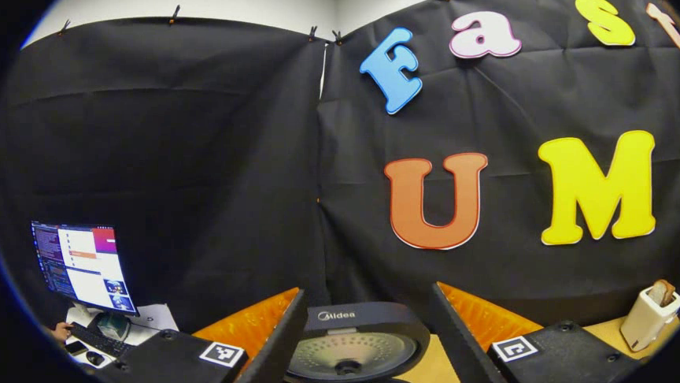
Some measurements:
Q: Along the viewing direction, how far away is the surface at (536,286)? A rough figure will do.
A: 42 cm
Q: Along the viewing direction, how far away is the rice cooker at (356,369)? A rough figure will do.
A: 27 cm
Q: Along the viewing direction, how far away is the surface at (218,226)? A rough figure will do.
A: 75 cm
